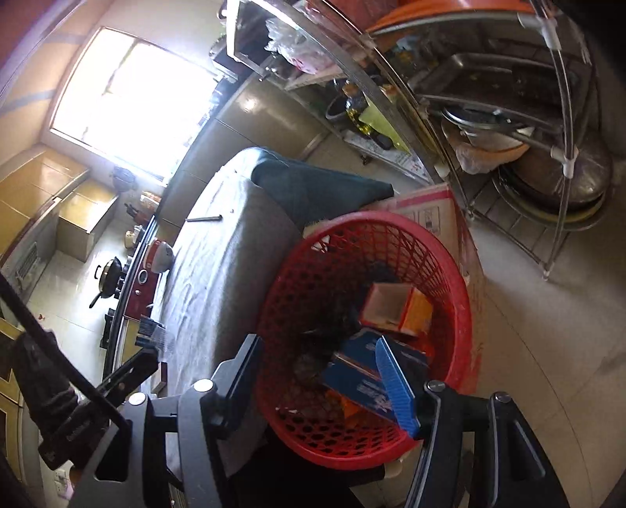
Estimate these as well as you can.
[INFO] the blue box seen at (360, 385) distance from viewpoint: 20.7 cm
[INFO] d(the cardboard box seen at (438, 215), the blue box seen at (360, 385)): 25.4 cm
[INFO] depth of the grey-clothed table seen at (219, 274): 29.0 cm
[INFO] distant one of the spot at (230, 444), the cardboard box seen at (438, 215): the cardboard box seen at (438, 215)
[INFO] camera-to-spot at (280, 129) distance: 138.9 cm
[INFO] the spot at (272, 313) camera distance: 28.6 cm
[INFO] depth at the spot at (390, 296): 23.5 cm
